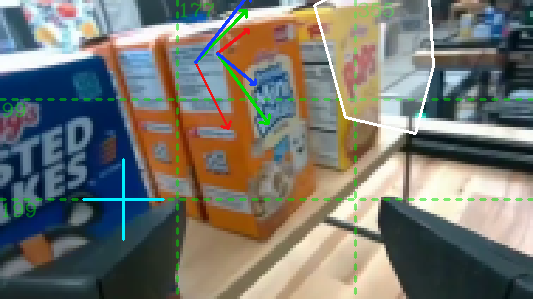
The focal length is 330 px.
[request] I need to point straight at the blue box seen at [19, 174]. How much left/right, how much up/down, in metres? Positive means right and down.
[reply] [-0.081, -0.017]
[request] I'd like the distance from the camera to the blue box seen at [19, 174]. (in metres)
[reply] 0.096
